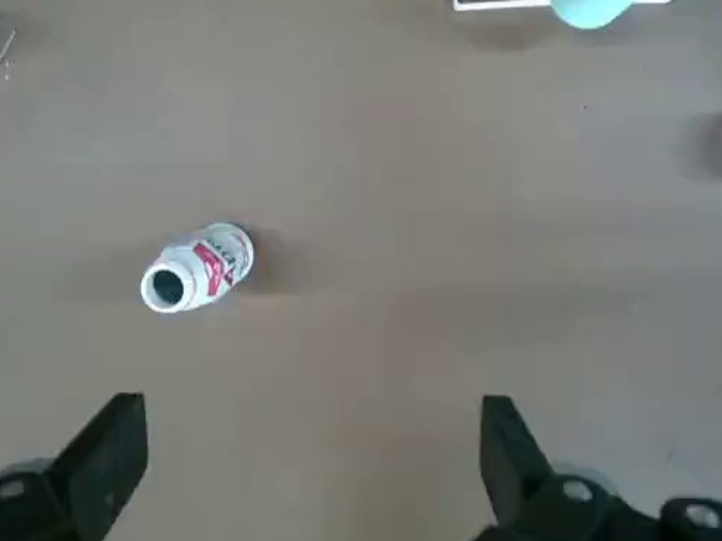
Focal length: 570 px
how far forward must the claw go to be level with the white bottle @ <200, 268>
around 30 centimeters
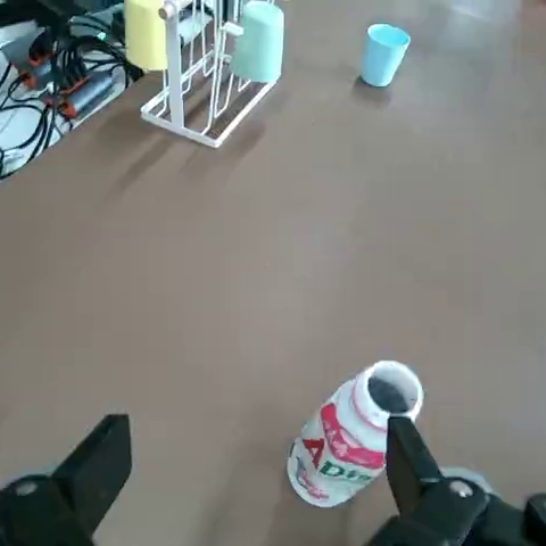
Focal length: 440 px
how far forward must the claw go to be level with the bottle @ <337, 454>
around 12 centimeters
